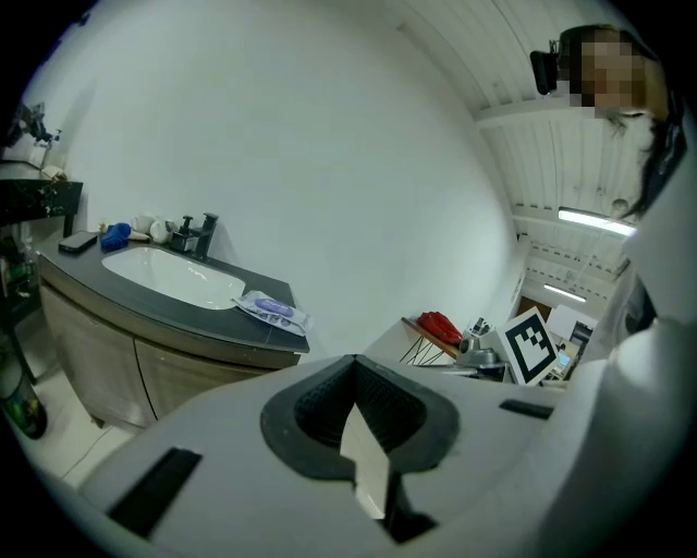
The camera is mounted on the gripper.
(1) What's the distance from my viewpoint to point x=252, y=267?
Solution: 68.2 centimetres
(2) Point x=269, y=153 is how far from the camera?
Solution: 56.9 centimetres
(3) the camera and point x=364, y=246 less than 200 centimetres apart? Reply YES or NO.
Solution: YES
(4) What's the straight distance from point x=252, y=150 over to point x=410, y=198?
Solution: 91.5 centimetres
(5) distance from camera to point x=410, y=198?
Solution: 97.1 centimetres
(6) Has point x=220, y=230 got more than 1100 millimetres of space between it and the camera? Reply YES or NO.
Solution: NO
